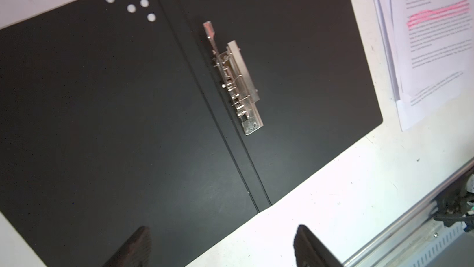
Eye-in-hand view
How much do the fingers need to go left or right to get in line with the metal clip located at (238, 84)?
2.7 centimetres to the right.
Question for the scene: gripper goes 9 centimetres ahead in its facing direction — is the metal clip located at (238, 84) still beyond it?
Yes.
Looking at this wrist-camera photo, should the end effector go up or down to be pointed right at the metal clip located at (238, 84)?
Up.
